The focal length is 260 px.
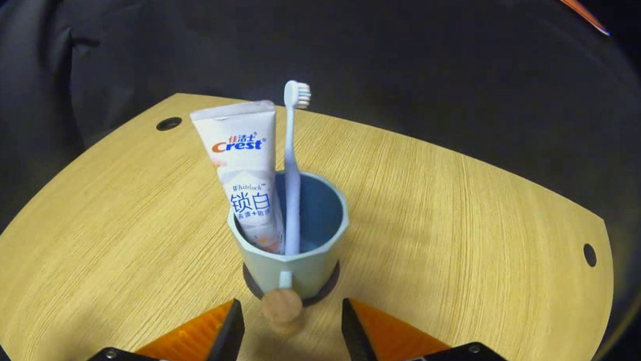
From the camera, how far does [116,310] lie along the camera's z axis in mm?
154

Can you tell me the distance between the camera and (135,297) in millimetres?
172

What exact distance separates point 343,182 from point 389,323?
0.23 m

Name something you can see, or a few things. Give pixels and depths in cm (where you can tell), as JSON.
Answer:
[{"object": "wooden desktop", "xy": [113, 237], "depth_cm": 22.2}, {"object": "dark round coaster", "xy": [328, 287]}, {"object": "white toothpaste tube", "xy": [247, 167]}, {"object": "light blue toothbrush", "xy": [292, 167]}, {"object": "round wooden knob", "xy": [281, 306]}]

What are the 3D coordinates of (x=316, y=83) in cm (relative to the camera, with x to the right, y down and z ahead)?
(-0.3, -17.4, 37.4)

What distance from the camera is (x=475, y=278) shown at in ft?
0.70

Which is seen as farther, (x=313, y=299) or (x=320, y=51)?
(x=320, y=51)

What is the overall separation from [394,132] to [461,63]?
0.19 meters

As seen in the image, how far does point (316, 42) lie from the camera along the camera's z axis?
12.13 inches

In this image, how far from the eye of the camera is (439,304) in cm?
19.5

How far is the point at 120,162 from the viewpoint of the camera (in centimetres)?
33.6

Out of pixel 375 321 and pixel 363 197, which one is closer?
pixel 375 321

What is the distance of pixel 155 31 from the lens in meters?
0.35

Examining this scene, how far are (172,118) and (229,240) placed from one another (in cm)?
37.7

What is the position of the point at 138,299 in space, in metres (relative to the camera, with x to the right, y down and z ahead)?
(-0.173, 0.131, 0.171)

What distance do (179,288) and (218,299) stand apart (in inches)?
1.65

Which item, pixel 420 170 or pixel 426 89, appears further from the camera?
pixel 420 170

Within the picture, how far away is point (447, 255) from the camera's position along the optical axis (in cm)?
23.9
